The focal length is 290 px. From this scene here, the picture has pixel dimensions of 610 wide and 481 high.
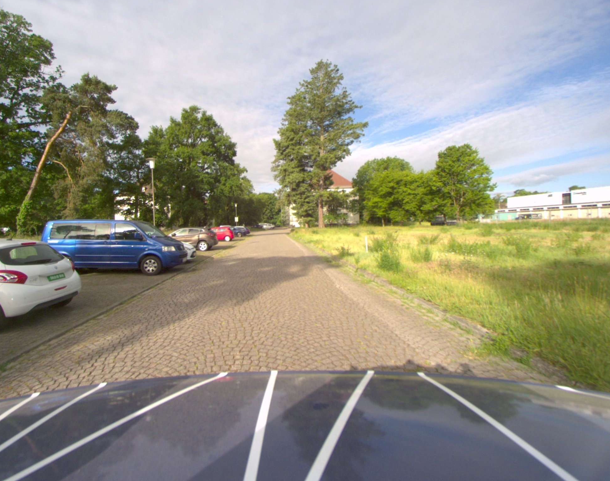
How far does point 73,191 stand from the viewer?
95.9 ft

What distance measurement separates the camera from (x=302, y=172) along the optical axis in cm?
5113

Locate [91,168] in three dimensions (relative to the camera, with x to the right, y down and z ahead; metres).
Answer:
(-26.03, -8.70, 31.77)

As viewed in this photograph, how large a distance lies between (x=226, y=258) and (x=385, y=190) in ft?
147

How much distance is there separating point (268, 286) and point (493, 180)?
144ft

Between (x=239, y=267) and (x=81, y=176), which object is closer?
(x=239, y=267)

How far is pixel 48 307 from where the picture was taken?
181 inches

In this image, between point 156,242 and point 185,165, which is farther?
point 185,165

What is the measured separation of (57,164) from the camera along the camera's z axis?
32233mm

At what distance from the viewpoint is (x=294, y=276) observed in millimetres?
9243

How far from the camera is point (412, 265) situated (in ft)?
31.1

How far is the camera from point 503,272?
9237mm

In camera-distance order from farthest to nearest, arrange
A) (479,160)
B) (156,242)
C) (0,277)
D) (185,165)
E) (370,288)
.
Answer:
1. (185,165)
2. (479,160)
3. (156,242)
4. (370,288)
5. (0,277)

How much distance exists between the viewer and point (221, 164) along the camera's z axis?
2232 inches

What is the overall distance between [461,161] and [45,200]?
5562 centimetres

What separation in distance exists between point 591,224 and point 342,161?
34869 millimetres

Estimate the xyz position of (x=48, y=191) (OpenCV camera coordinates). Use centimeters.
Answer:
(-3424, -652, 3426)

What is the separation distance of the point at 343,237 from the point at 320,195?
801 inches

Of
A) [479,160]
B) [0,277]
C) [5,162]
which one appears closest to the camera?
[0,277]

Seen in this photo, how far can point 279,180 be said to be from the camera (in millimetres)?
55612

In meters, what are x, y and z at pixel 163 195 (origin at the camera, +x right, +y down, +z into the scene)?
(-25.04, -7.99, 47.47)

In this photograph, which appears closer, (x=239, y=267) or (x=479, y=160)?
(x=239, y=267)

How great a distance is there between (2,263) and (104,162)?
111 ft
